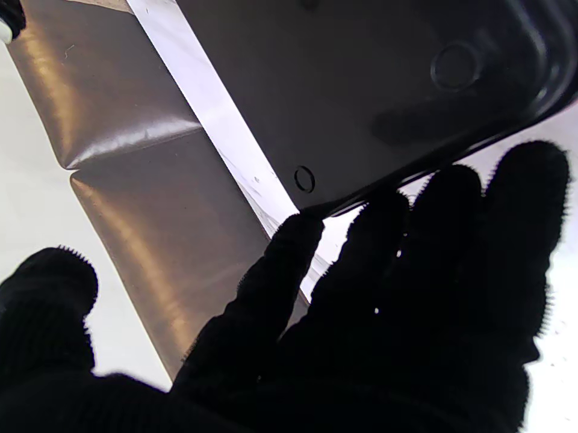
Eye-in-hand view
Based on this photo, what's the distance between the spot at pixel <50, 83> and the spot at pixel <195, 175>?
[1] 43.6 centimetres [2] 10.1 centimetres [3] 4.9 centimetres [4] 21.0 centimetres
[4] 21.0 centimetres
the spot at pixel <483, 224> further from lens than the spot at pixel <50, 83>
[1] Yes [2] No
[2] No
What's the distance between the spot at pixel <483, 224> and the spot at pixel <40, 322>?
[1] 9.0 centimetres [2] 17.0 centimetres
[1] 9.0 centimetres
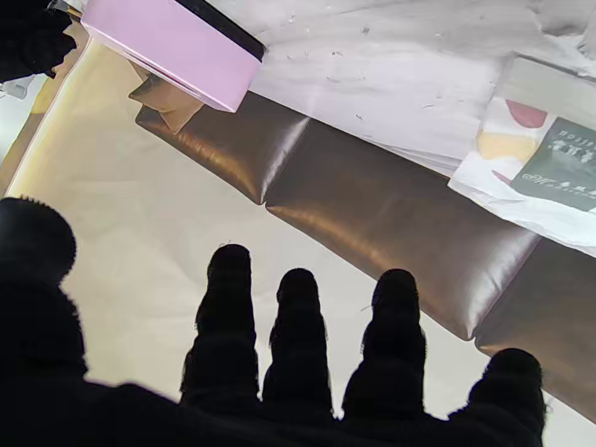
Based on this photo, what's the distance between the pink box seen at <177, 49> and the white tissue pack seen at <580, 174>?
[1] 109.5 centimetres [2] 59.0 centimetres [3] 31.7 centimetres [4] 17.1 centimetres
[3] 31.7 centimetres
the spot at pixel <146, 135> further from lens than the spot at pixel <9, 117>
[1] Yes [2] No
[2] No
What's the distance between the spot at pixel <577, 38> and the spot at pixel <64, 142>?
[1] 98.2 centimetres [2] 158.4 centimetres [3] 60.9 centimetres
[1] 98.2 centimetres
